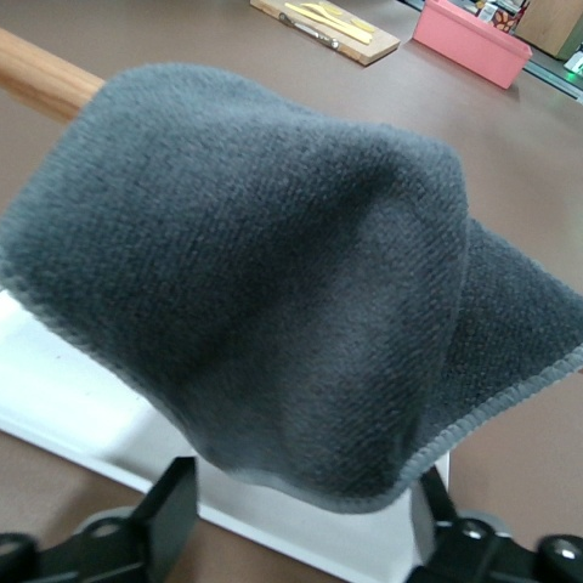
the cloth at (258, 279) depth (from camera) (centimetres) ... 10.9
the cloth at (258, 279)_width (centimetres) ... 12.6
